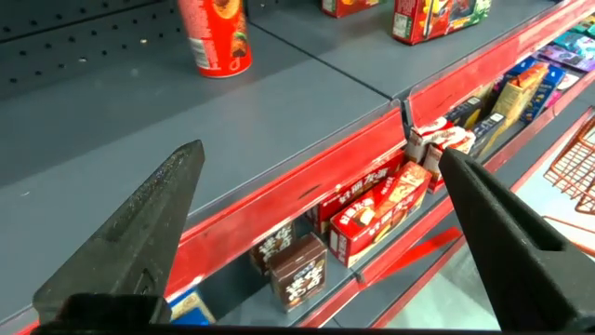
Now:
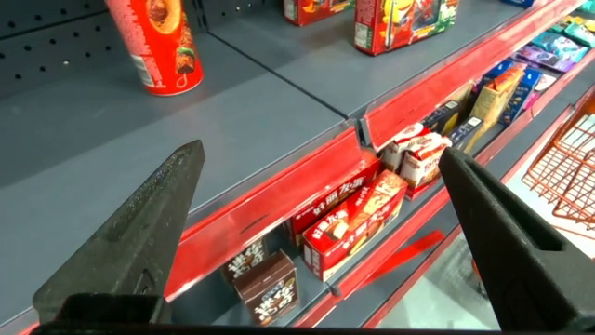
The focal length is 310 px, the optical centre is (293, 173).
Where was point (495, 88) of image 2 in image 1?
[518, 85]
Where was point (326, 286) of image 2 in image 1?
[351, 272]
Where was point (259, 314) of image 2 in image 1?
[289, 294]
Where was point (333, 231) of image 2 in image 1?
[360, 217]
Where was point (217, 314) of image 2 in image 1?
[247, 294]
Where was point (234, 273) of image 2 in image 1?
[264, 255]
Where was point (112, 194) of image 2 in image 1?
hidden
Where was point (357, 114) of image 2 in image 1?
[401, 96]
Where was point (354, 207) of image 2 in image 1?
[380, 195]
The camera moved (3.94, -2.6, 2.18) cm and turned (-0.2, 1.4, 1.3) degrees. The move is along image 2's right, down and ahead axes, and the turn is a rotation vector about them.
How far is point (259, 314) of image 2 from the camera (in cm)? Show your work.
Same point in image 1: (289, 294)
Lens distortion: small
With the camera's turn undone = (289, 294) rotated by (0.2, -1.4, -1.3) degrees = (284, 293)
Shift in x = 284 − 259 = 25 px
Pixels from centre = 284 − 293 = -9 px
Depth = (focal length × move right − pixels from centre × move ahead) ÷ shift = (310 × 3.94 − (-9) × 2.18) ÷ 25 = (1221.4 − (-19.62)) ÷ 25 = 1241.02 ÷ 25 = 49.6 cm
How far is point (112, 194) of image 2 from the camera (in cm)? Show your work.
Same point in image 1: hidden, so can't triangulate
Estimated depth ≈ 24.6 cm
